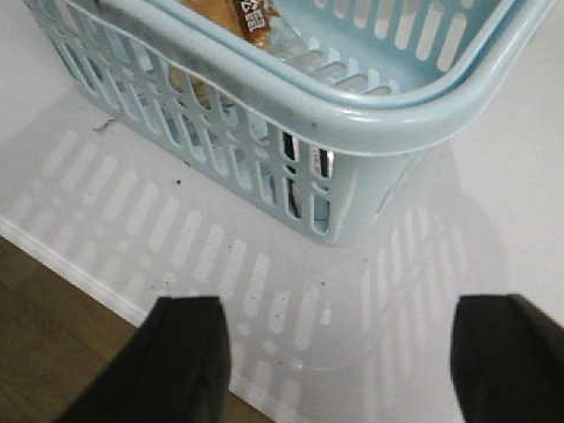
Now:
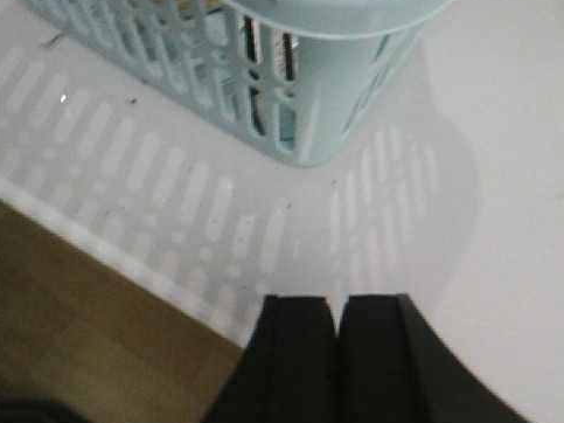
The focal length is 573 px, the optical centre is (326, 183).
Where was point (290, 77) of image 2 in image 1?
[325, 175]
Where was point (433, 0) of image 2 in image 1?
[458, 122]
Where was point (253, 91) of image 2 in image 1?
[291, 181]
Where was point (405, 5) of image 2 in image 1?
[432, 128]
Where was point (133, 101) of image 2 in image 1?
[178, 181]
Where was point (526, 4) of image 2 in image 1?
[549, 87]
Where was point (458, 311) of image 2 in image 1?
hidden
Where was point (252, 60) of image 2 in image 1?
[291, 157]
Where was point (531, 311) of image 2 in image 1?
hidden
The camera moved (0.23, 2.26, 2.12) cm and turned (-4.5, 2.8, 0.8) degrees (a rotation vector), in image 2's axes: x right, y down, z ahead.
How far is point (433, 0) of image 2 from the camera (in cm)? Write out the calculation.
Same point in image 1: (458, 122)
Lens distortion: small
Corrected for the turn = (458, 122) rotated by (4.5, -2.8, -0.8) degrees = (429, 75)
Parallax in y = 75 - 0 = 75 px
Pixels from centre = 75 - 183 = -108 px
Depth = (focal length * move down - pixels from centre * move ahead) / parallax = (573 * 2.26 - (-108) * 2.12) / 75 = (1294.98 - (-228.96)) / 75 = 1523.94 / 75 = 20.3 cm
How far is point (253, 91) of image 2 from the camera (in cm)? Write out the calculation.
Same point in image 1: (291, 181)
Lens distortion: small
Corrected for the turn = (291, 181) rotated by (4.5, -2.8, -0.8) degrees = (262, 136)
Parallax in y = 136 - 91 = 45 px
Pixels from centre = 136 - 183 = -47 px
Depth = (focal length * move down - pixels from centre * move ahead) / parallax = (573 * 2.26 - (-47) * 2.12) / 45 = (1294.98 - (-99.64)) / 45 = 1394.62 / 45 = 31.0 cm
